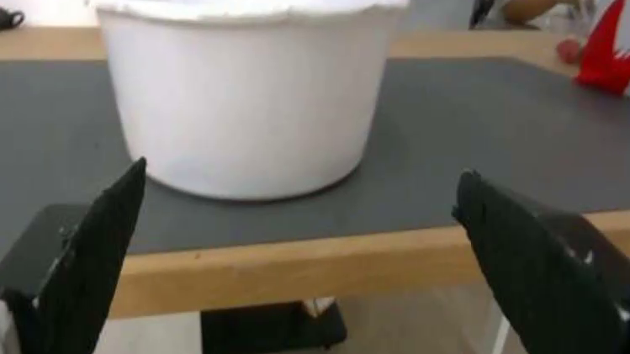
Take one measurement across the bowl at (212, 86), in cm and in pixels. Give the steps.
True size ≈ 18.6 cm
Opposite edges: (111, 81), (379, 95)
Size in the image = √((379 - 111)² + (95 - 81)²) = 268 px
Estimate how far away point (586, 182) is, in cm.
32.9
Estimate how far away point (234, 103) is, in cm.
24.6
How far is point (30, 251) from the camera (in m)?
0.087
